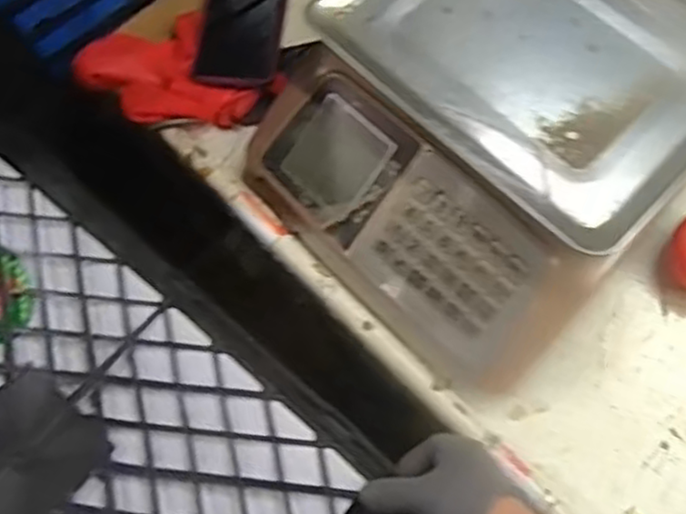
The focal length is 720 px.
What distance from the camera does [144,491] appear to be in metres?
0.570

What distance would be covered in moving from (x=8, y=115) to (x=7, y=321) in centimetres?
24.6

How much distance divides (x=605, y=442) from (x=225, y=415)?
296 millimetres

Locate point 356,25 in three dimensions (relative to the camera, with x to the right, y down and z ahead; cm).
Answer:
(1.3, -19.6, 59.7)

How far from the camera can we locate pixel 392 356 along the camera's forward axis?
1.957ft

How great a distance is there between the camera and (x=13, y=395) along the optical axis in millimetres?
610

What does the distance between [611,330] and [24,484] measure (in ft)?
1.531

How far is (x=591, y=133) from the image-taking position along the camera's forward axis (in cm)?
53.5

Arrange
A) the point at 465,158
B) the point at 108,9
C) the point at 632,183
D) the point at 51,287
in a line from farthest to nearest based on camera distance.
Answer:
the point at 108,9
the point at 51,287
the point at 465,158
the point at 632,183

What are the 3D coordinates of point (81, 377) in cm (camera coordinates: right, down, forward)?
(-19.9, 9.2, 60.5)

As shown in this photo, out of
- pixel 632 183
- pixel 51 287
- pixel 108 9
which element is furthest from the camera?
pixel 108 9

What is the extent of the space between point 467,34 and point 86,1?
0.373m

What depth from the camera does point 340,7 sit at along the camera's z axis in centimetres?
59.7

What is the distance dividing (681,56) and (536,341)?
26.6 centimetres

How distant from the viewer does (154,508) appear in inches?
22.21

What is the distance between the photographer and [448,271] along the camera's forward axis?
57.2 cm

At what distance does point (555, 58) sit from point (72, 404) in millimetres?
477

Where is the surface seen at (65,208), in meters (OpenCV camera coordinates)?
(-0.228, -0.043, 0.643)

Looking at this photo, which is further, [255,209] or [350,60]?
[255,209]

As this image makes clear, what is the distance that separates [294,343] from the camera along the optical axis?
3.079ft

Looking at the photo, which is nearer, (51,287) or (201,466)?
(201,466)

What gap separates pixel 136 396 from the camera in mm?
590
